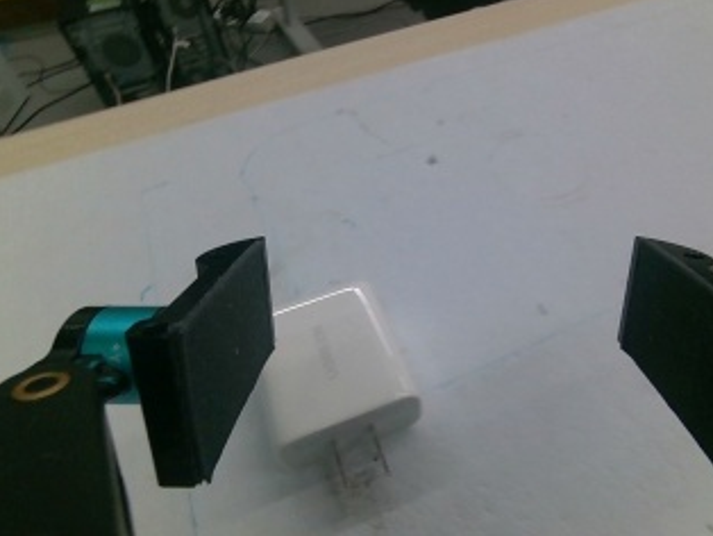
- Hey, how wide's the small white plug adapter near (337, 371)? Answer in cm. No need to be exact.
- about 4 centimetres
